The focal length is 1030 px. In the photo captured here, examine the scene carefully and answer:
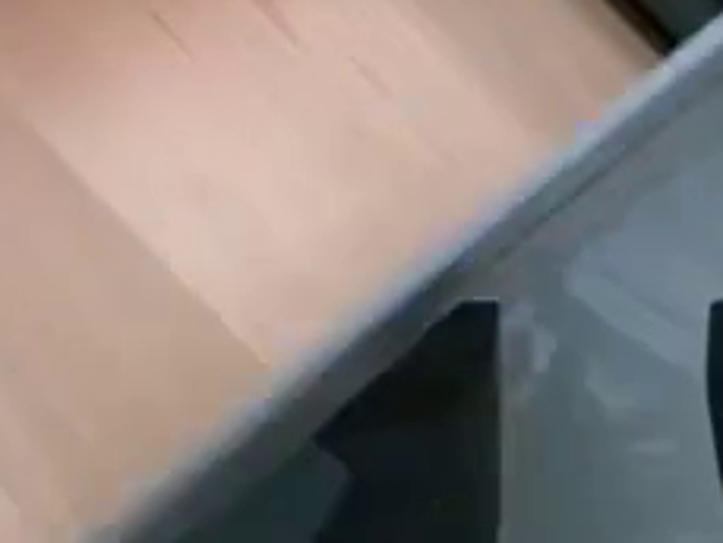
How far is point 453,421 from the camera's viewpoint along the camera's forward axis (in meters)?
0.076

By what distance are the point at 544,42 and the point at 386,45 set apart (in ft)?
0.096

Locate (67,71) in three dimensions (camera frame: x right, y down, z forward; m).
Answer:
(-0.051, -0.036, 0.188)

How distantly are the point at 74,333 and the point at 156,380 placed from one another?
1.6 cm

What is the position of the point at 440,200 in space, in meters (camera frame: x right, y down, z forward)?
(0.015, -0.013, 0.186)

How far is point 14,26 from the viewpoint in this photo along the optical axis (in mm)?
188

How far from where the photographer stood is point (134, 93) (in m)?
0.188

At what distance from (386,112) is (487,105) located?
18 mm

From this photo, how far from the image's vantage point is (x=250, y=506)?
0.066 meters

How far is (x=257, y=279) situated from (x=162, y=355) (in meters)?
0.020

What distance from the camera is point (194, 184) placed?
0.188 meters

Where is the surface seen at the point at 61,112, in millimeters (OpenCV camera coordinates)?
(-52, -28, 188)

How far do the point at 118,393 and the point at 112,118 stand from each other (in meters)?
0.048

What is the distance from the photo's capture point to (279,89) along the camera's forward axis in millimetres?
188

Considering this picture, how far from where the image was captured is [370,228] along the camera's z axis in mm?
187

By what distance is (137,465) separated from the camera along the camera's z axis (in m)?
0.185

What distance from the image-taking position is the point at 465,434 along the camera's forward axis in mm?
75
